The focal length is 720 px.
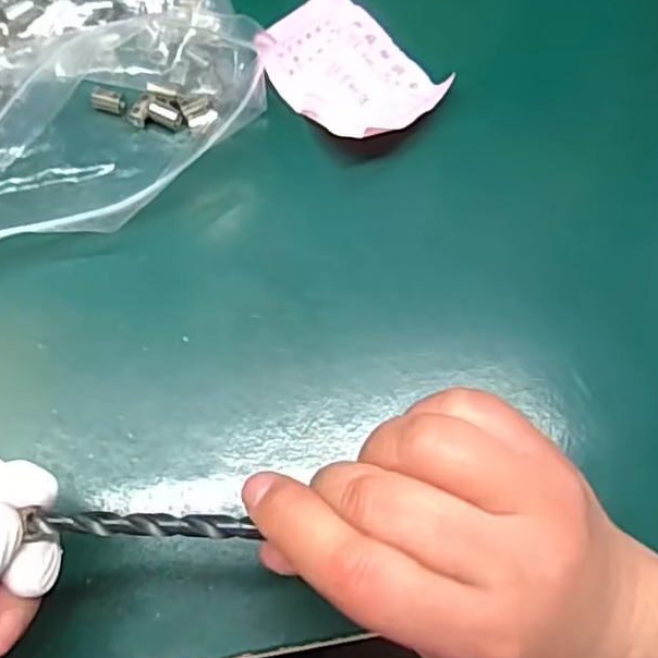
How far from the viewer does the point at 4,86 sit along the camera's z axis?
342 mm

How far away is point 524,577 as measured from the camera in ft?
0.582

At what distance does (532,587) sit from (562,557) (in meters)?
0.011

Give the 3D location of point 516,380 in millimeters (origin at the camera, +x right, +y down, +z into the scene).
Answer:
(81, 24, 323)

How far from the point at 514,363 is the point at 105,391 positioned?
0.181m

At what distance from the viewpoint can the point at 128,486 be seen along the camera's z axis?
29.2 centimetres

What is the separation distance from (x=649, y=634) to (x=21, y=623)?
188 millimetres

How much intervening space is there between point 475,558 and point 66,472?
0.186 metres

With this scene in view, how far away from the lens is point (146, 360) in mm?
313

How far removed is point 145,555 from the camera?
0.934ft

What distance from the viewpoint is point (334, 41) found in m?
0.370

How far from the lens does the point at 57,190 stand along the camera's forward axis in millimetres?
335

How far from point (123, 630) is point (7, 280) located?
0.162 metres

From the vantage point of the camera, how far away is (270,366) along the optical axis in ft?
1.042

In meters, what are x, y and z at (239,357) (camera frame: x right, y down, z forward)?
(-0.041, 0.014, 0.318)

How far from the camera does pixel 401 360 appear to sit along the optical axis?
1.047 ft

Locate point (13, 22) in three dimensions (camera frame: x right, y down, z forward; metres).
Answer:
(-0.156, -0.149, 0.350)
